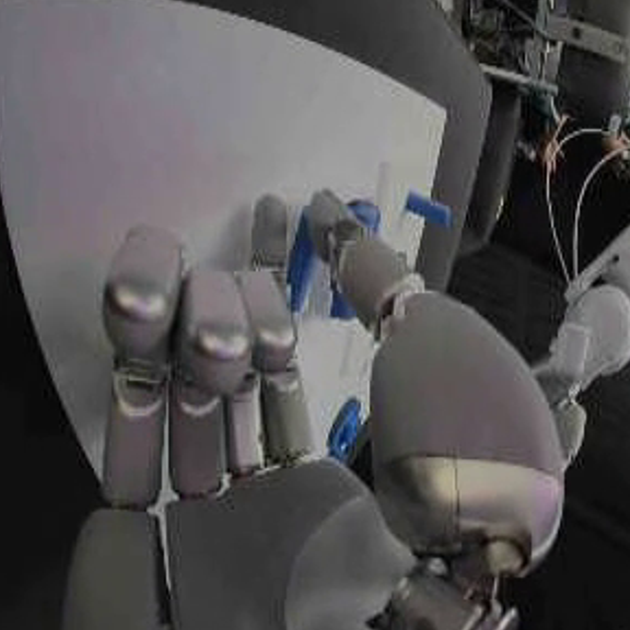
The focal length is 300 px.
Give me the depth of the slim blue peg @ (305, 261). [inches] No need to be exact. 6
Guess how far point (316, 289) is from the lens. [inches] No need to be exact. 8
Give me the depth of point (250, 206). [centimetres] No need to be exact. 13
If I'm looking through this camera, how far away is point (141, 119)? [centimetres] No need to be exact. 8
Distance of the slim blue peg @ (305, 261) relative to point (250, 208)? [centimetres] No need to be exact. 4
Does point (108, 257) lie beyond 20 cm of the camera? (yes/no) no
